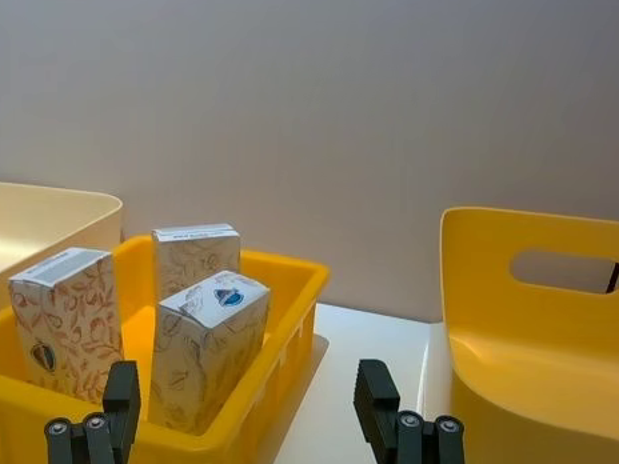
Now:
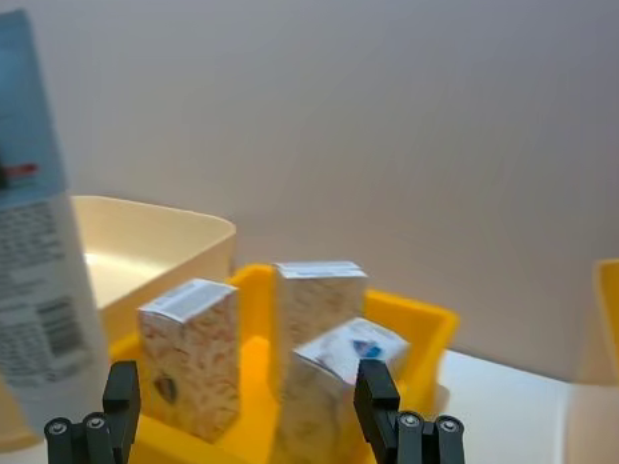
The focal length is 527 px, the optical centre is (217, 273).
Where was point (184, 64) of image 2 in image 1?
[56, 39]
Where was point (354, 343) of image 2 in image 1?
[216, 292]
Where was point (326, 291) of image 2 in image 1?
[200, 252]
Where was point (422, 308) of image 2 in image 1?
[295, 264]
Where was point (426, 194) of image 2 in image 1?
[296, 158]
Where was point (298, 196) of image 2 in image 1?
[179, 168]
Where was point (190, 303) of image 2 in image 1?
[61, 269]
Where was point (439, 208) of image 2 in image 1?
[309, 171]
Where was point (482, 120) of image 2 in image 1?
[339, 86]
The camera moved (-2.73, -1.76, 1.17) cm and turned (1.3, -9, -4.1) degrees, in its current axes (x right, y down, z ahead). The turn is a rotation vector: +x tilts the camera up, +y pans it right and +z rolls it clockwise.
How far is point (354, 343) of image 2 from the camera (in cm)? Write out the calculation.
In image 1: (216, 292)
Lens distortion: small
Corrected for the turn = (216, 292) rotated by (-1.3, 9, 4.1) degrees = (298, 307)
Parallax in x = 298 − 354 = -56 px
Pixels from centre = 298 − 217 = 81 px
Depth = (focal length × move right − pixels from centre × move ahead) ÷ parallax = (527 × (-2.73) − 81 × 1.17) ÷ (-56) = (-1438.71 − 94.77) ÷ (-56) = -1533.48 ÷ (-56) = 27.4 cm
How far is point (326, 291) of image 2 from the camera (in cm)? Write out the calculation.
In image 1: (200, 252)
Lens distortion: small
Corrected for the turn = (200, 252) rotated by (-1.3, 9, 4.1) degrees = (284, 266)
Parallax in x = 284 − 326 = -42 px
Pixels from centre = 284 − 217 = 67 px
Depth = (focal length × move right − pixels from centre × move ahead) ÷ parallax = (527 × (-2.73) − 67 × 1.17) ÷ (-42) = (-1438.71 − 78.39) ÷ (-42) = -1517.1 ÷ (-42) = 36.1 cm
